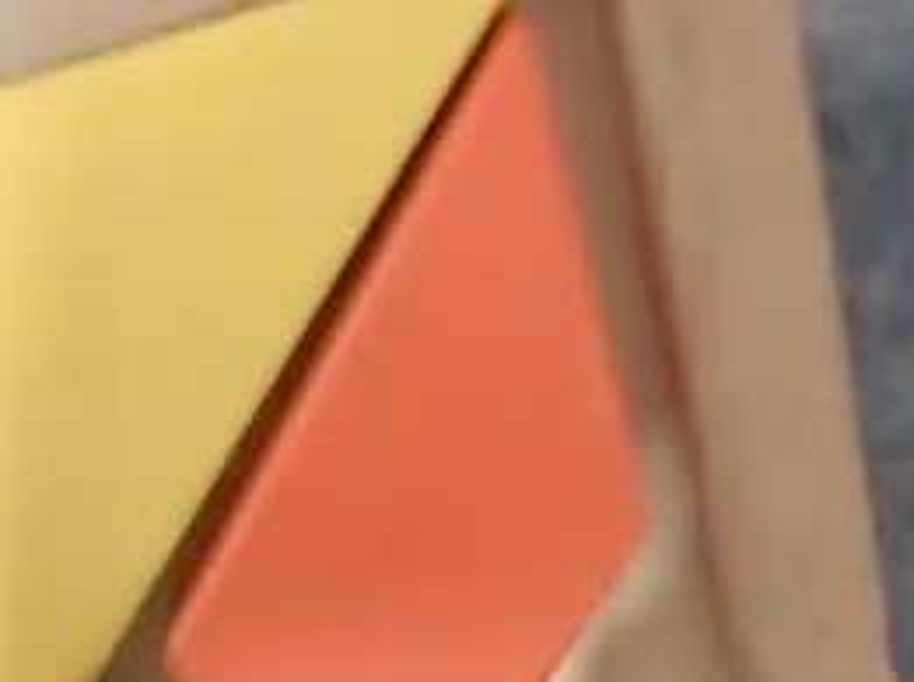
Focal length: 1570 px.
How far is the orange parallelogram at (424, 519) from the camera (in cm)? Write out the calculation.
Physical size ≈ 2.7 cm
Opposite edges: (276, 434), (595, 617)
Size in pixels = √((595 − 276)² + (617 − 434)²) = 368 px
Depth = focal length × physical size ÷ size in pixels = 1570 × 2.7 ÷ 368 = 11.5 cm
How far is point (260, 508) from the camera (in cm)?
11.0
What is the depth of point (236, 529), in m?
0.110
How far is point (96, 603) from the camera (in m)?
0.110
